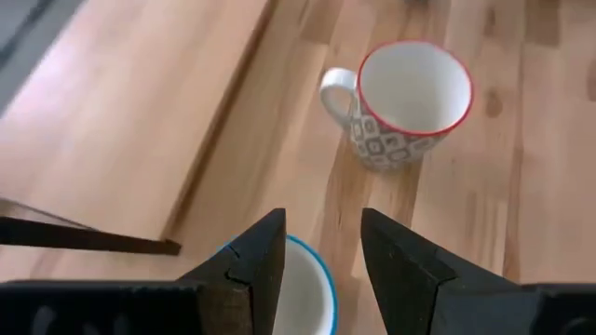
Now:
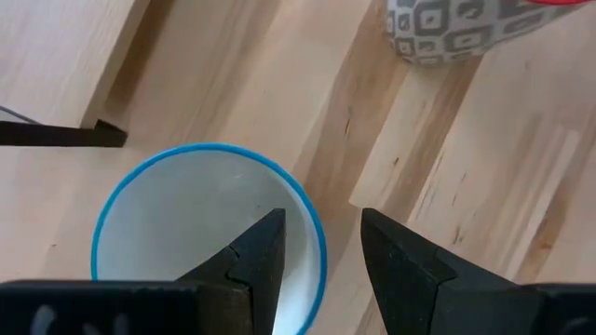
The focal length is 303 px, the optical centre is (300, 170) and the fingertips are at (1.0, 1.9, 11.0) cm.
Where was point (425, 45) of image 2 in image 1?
[377, 160]
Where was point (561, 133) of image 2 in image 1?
[493, 202]
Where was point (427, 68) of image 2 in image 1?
[386, 173]
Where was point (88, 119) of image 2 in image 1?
[163, 235]
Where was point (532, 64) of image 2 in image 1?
[456, 160]
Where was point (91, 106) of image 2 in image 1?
[166, 226]
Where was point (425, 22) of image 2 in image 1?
[372, 148]
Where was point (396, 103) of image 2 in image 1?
[371, 199]
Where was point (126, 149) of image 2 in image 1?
[180, 257]
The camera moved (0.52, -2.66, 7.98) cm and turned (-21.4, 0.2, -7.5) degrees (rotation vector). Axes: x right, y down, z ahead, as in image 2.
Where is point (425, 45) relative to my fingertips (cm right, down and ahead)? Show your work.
Match in image 1: (377, 160)
Lens distortion: small
Without the rotation = (377, 160) rotated by (21.4, -0.2, 7.5) degrees = (391, 51)
Disparity in x = 391 − 425 = -34 px
Pixels from centre = 391 − 300 = 91 px
Depth = (focal length × move right − pixels from centre × move ahead) / disparity = (303 × 0.52 − 91 × 7.98) / (-34) = (157.56 − 726.18) / (-34) = -568.62 / (-34) = 16.7 cm
Right of the camera ≈ 7.0 cm
Down from the camera ≈ -7.0 cm
Offset = (right, down, depth) − fingertips = (7.0, -7.0, 16.7) − (1.0, 1.9, 11.0) = (6.0, -8.9, 5.7) cm
Between the fingers? no
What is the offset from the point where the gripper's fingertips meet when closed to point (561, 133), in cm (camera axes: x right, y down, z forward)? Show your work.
Match in image 1: (493, 202)
Lens distortion: small
Without the rotation = (493, 202) rotated by (21.4, -0.2, 7.5) degrees = (496, 113)
Disparity in x = 496 − 561 = -65 px
Pixels from centre = 496 − 300 = 196 px
Depth = (focal length × move right − pixels from centre × move ahead) / disparity = (303 × 0.52 − 196 × 7.98) / (-65) = (157.56 − 1564.08) / (-65) = -1406.52 / (-65) = 21.6 cm
Right of the camera ≈ 18.9 cm
Down from the camera ≈ -2.7 cm
Offset = (right, down, depth) − fingertips = (18.9, -2.7, 21.6) − (1.0, 1.9, 11.0) = (17.9, -4.6, 10.6) cm
Between the fingers? no
